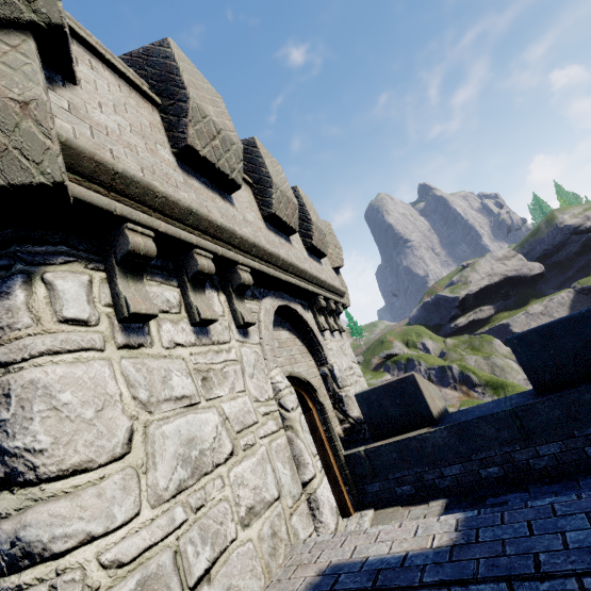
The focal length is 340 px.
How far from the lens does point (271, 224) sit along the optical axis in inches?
273

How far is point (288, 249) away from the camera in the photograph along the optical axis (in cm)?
735

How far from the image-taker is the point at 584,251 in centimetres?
6987

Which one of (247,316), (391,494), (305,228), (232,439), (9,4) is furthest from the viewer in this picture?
(305,228)

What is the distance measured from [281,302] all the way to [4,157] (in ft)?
16.1

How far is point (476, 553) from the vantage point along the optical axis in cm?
254

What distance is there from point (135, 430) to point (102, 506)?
535 millimetres

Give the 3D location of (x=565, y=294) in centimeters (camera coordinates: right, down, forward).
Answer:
(5207, -38, 6646)

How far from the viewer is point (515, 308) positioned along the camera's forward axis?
7043 cm

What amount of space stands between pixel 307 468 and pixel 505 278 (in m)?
77.9

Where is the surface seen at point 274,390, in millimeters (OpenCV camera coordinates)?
(-318, 1361, 4999)

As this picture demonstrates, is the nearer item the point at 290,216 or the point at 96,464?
the point at 96,464

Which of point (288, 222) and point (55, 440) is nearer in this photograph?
point (55, 440)

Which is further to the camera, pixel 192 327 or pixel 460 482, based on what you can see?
pixel 460 482

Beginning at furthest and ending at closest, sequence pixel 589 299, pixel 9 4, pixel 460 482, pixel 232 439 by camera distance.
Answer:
pixel 589 299 > pixel 460 482 > pixel 232 439 > pixel 9 4

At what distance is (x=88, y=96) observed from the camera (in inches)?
125

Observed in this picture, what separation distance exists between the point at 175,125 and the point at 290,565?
514cm

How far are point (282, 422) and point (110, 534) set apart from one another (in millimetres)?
2807

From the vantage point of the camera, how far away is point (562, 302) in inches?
2611

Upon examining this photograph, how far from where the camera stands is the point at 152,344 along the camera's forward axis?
3.24 m

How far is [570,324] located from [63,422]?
6641 mm

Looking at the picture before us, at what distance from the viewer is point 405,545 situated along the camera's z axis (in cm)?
299

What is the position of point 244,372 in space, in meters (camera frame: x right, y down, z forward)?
(-0.68, 1.00, 4.52)
